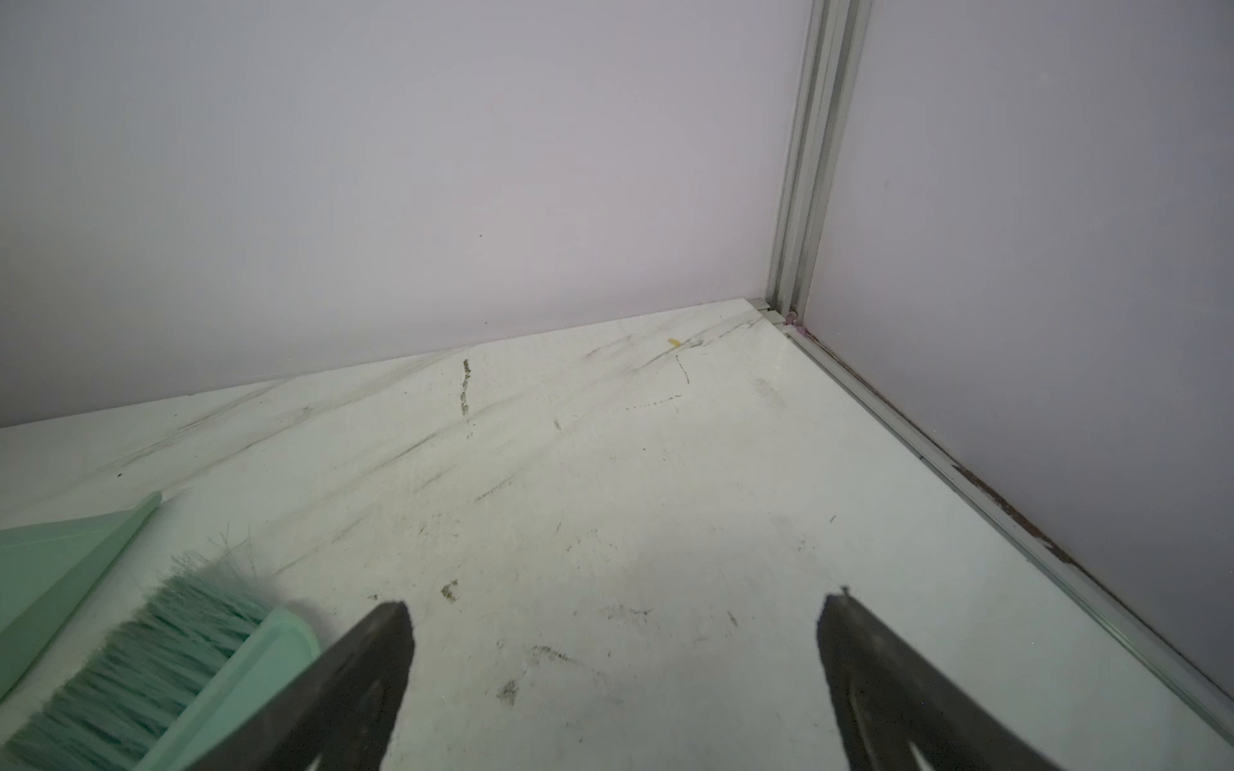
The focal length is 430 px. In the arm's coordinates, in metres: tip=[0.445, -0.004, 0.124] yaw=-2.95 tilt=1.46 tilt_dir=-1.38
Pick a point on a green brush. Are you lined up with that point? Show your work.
Green brush: at (146, 660)
Spot straight below the gripper: below the image
Gap right in the image ≈ -0.206 m
Gap up in the image ≈ 0.046 m
Image right, in the arm's axes = (cos(yaw), sin(yaw)) = (cos(-2.95), sin(-2.95)) = (-0.982, -0.190)
Image up, in the arm's axes = (-sin(yaw), cos(yaw)) = (0.190, -0.982)
Move = gap right × image right + gap up × image up = -0.206 × (-0.982, -0.190) + 0.046 × (0.190, -0.982) = (0.211, -0.006) m
Target = tip + move = (0.445, -0.004) + (0.211, -0.006) = (0.656, -0.010) m
Distance to move = √(0.211² + (-0.006)²) = 0.211 m
Lined up (within 0.02 m)? 0.211 ≥ 0.02, so no
